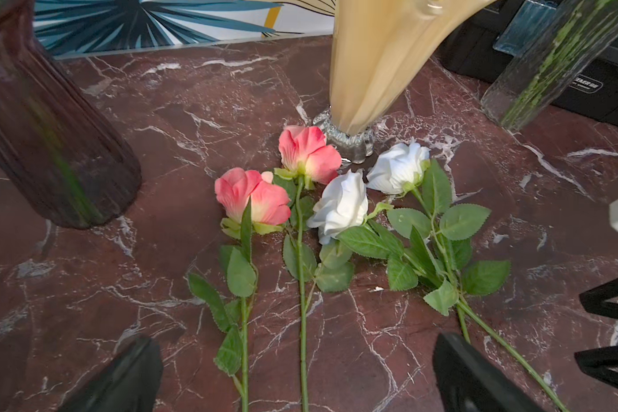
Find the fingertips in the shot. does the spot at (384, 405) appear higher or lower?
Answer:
lower
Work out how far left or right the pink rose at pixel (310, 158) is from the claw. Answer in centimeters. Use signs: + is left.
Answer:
-1.6
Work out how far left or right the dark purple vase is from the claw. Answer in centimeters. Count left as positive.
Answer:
19.3
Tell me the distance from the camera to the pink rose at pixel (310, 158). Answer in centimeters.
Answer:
34.7
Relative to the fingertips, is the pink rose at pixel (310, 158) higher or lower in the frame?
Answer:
higher
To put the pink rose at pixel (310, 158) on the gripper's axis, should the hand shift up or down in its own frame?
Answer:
down
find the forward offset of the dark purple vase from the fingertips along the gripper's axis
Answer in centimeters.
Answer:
16.0
